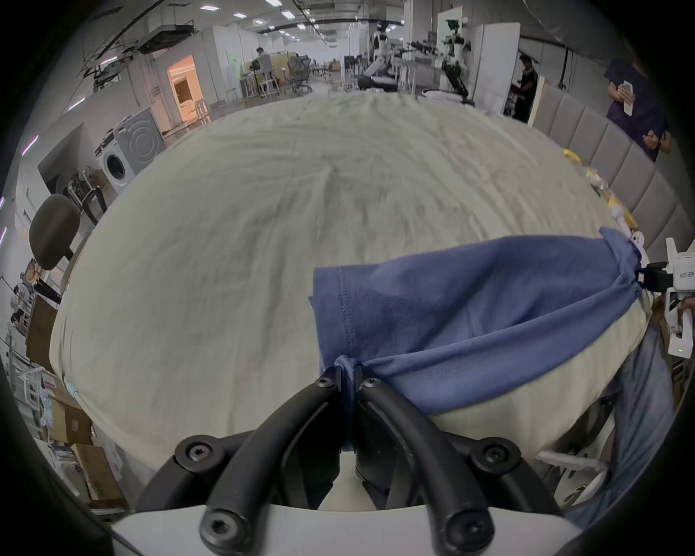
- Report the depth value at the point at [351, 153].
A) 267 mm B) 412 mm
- A) 267 mm
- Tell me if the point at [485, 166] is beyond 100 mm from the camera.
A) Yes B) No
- A) Yes
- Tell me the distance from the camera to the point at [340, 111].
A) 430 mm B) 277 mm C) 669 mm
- A) 430 mm
